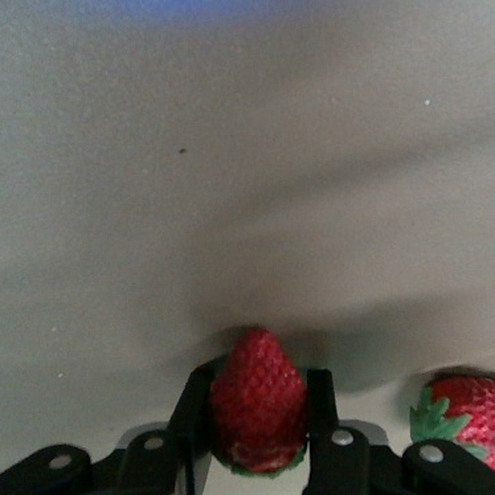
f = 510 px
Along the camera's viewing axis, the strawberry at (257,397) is 13.4 centimetres out.
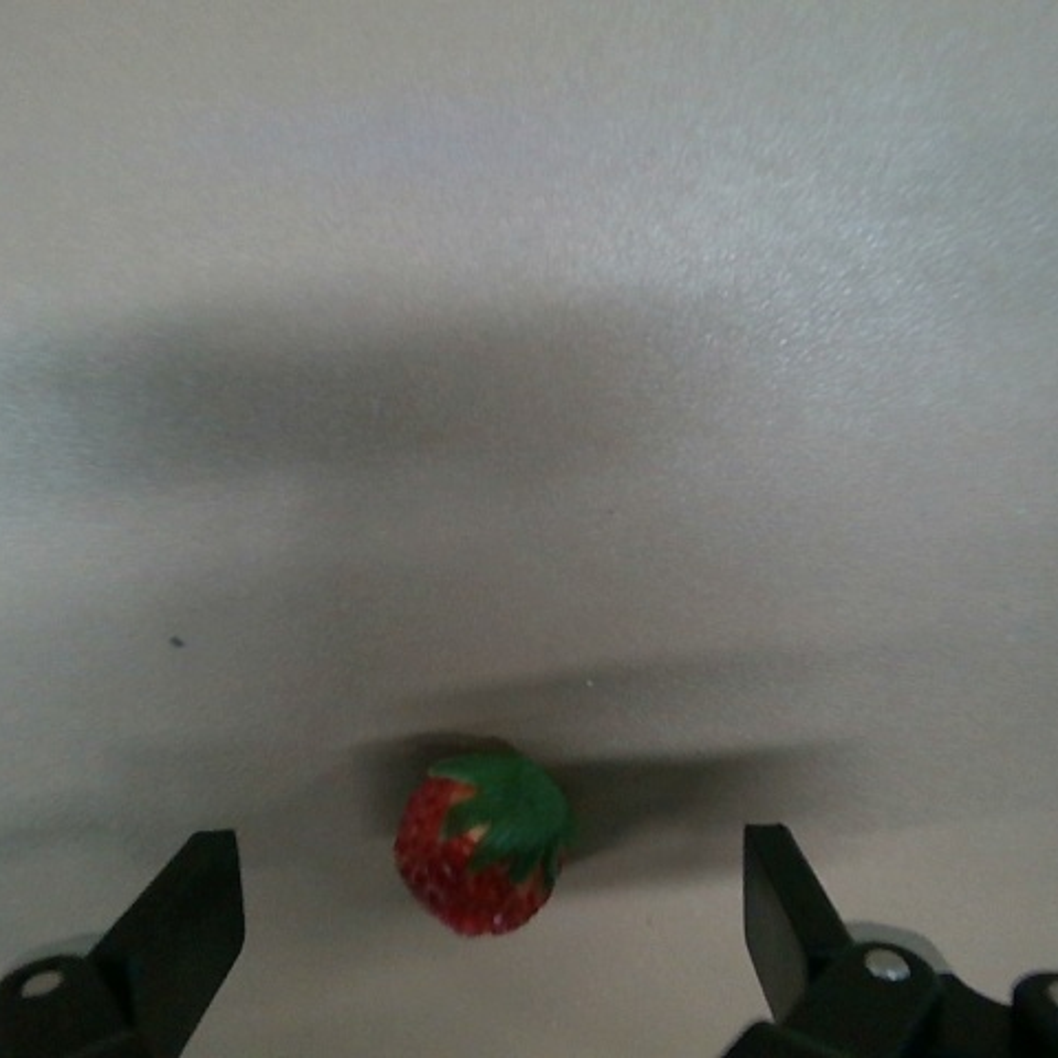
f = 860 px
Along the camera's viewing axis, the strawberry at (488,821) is 15.7 centimetres out.
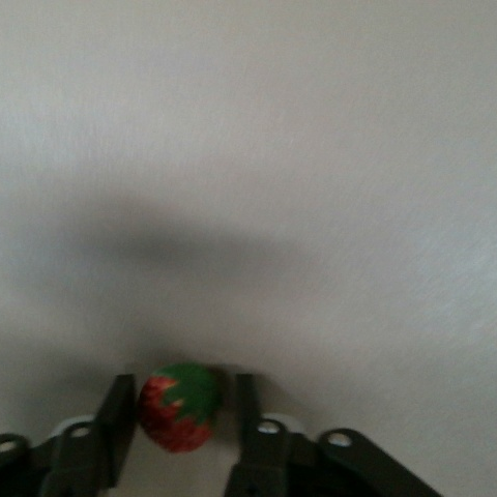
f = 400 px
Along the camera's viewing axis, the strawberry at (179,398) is 13.7 centimetres out.
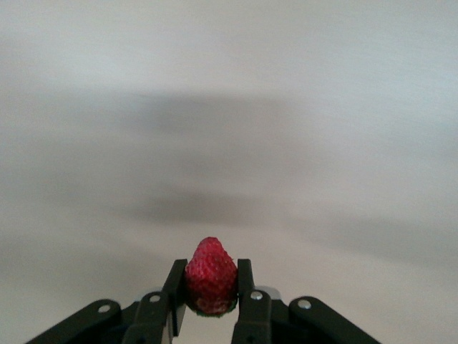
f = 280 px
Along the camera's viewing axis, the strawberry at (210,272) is 13.1 centimetres out.
